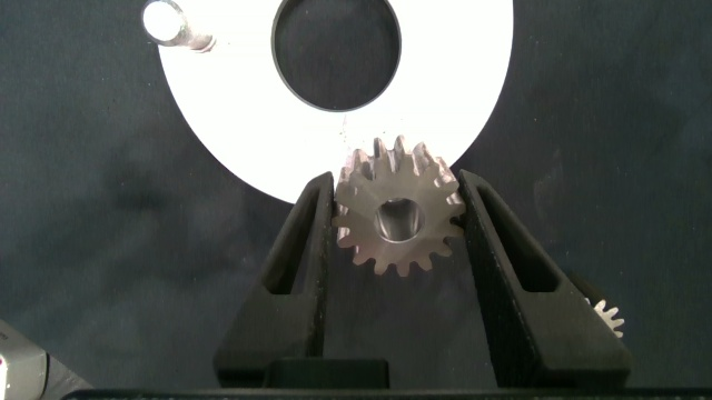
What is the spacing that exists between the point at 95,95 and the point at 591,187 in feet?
0.742

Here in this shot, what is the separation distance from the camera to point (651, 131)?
0.161 metres

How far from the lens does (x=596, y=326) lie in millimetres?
68

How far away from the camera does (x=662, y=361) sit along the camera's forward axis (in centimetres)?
20.8

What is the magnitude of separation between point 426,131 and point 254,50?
78mm

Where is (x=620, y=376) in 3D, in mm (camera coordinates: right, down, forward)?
(45, 30, 62)

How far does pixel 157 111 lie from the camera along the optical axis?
15.5 centimetres

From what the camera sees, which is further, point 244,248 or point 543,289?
point 244,248

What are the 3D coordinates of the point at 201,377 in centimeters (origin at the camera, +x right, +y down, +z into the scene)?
(-9.2, 10.2, 20.7)

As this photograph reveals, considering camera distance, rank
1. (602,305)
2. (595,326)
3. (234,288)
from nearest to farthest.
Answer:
(595,326)
(602,305)
(234,288)

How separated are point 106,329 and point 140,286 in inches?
1.44

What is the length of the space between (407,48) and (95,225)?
0.167 meters

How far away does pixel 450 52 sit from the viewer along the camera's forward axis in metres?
0.144

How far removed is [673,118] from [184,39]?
20.2 centimetres

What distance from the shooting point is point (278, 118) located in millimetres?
153

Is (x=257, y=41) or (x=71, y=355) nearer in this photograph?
(x=257, y=41)

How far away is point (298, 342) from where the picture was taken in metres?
0.066

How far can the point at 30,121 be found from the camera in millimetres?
156

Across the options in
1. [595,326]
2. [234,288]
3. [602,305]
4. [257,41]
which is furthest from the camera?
[234,288]

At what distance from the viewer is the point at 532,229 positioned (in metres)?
0.177

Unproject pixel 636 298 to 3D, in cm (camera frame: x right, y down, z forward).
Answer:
(14.8, 5.3, 19.3)

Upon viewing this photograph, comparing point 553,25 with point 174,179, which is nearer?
point 553,25

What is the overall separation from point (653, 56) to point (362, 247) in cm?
14.8
